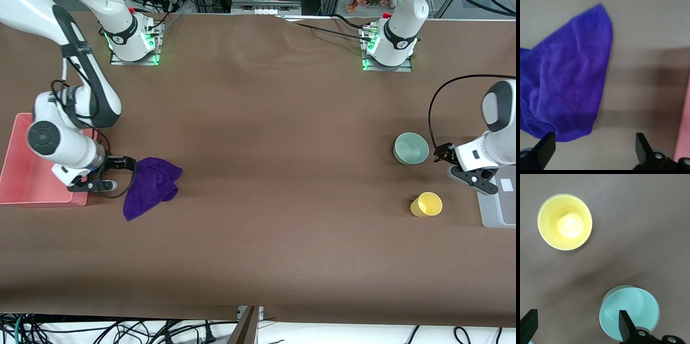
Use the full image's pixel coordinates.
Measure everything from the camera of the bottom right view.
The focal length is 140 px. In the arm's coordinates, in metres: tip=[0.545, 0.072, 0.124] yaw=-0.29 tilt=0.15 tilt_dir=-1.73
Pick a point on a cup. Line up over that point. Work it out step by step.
Cup: pixel (564, 222)
Where the gripper would land: (581, 275)
Error right in the image: about -0.030 m
Error up in the image: about 0.110 m
Image right, in the arm's axes = (cos(yaw), sin(yaw)) = (cos(-0.29), sin(-0.29)) = (0.958, -0.286)
Image up, in the arm's axes = (-sin(yaw), cos(yaw)) = (0.286, 0.958)
Move = error right * image right + error up * image up = -0.030 * (0.958, -0.286) + 0.110 * (0.286, 0.958) = (0.003, 0.114) m
Goal = tip + move = (0.545, 0.072) + (0.003, 0.114) = (0.548, 0.186) m
Distance to move = sqrt(0.003^2 + 0.114^2) = 0.114 m
Lined up before moving (within 0.02 m)? 0.114 >= 0.02, so no
